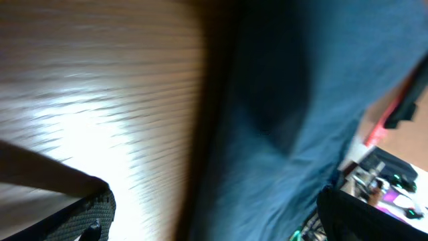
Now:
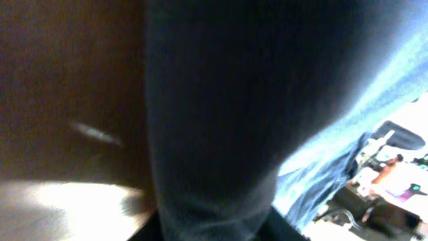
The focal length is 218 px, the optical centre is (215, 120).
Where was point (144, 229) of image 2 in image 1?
on the gripper
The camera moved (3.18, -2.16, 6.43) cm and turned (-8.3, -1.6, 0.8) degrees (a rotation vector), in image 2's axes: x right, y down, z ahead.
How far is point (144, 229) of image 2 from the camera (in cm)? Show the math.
In image 1: it moves with the camera, so can't triangulate
Depth by eye ~ 6.1 cm
